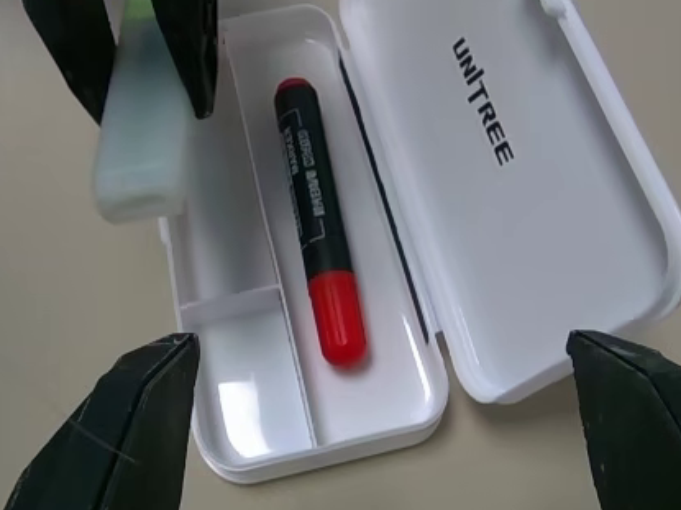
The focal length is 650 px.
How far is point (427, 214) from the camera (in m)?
0.242
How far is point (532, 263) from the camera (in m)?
0.196
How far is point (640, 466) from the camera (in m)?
0.096
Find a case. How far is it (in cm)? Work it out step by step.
Position in the image: (514, 220)
Opposite edges: (176, 303), (609, 79)
Apparent size = sqrt((609 - 176)^2 + (303 - 79)^2) = 488 px
Real size: about 15.8 cm
Depth = focal length * real size / apparent size = 650 * 15.8 / 488 = 21.0 cm
